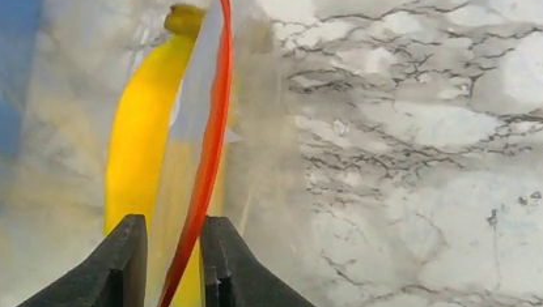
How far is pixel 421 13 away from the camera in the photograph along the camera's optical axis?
0.348m

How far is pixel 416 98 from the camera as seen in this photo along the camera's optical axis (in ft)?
1.127

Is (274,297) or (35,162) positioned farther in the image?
(35,162)

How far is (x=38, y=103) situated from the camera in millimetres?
438

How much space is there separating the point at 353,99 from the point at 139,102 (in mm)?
133

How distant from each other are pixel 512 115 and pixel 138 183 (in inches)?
8.14

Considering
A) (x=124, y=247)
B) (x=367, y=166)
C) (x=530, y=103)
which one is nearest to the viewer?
(x=124, y=247)

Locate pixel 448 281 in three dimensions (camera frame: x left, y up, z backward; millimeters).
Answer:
(-96, -71, -326)

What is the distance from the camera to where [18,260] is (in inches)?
16.90

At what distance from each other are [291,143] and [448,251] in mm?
112

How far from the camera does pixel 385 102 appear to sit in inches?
13.76

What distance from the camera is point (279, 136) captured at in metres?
0.369

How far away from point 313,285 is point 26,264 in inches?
9.07

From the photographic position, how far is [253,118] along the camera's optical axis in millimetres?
370

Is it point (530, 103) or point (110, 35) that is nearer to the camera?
point (530, 103)

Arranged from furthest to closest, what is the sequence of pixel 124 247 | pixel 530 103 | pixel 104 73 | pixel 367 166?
pixel 104 73 → pixel 367 166 → pixel 530 103 → pixel 124 247

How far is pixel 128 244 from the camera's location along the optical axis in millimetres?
116

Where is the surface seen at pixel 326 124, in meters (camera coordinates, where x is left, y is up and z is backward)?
(-0.033, 0.018, -0.360)

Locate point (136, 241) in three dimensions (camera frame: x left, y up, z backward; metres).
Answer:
(0.030, -0.019, -0.122)

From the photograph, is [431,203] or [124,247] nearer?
[124,247]

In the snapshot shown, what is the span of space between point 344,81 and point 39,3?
0.255m

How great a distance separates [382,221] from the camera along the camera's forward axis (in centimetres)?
34.2

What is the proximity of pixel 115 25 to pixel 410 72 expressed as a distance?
0.220 meters
